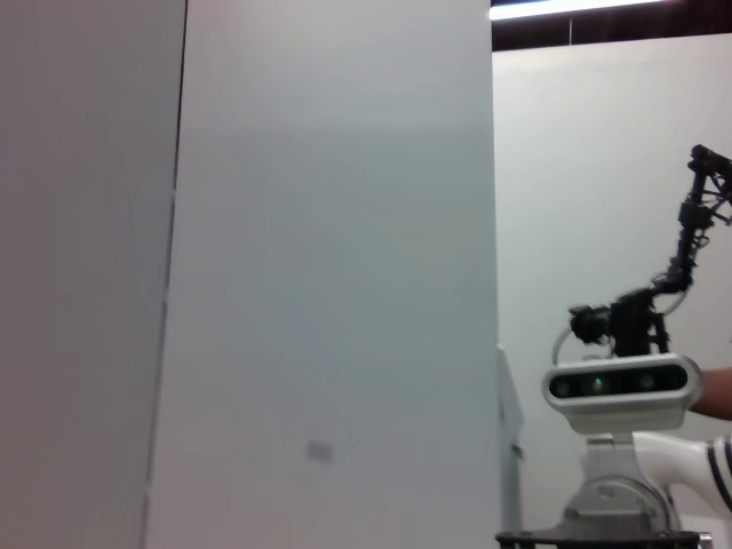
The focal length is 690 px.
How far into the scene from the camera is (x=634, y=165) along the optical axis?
2.67m

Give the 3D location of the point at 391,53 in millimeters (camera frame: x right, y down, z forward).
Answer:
(42, -281, 875)

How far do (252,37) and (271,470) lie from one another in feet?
1.80

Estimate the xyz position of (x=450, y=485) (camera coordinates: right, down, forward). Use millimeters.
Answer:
(99, 225, 756)

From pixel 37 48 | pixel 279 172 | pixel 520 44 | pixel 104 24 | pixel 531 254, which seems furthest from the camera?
pixel 520 44

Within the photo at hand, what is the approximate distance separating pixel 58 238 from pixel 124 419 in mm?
212

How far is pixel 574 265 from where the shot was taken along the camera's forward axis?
8.557 feet

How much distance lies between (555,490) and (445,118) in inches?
76.71

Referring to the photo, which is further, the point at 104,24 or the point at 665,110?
the point at 665,110

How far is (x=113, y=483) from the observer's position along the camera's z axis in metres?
0.72

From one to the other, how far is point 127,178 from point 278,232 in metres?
0.18

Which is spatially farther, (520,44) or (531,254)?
(520,44)

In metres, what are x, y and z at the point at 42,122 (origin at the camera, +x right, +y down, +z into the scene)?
(-0.283, -0.139, 0.632)

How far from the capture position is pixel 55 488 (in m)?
0.63

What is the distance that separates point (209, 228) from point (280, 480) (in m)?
0.31

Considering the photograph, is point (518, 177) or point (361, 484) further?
point (518, 177)

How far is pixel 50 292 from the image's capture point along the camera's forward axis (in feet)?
2.08

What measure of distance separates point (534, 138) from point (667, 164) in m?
0.50

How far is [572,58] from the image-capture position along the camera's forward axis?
114.19 inches

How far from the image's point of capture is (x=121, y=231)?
75.2 cm

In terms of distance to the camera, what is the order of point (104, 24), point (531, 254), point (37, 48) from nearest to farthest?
1. point (37, 48)
2. point (104, 24)
3. point (531, 254)

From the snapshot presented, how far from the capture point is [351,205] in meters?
0.84

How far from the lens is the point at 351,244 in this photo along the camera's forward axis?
829 mm
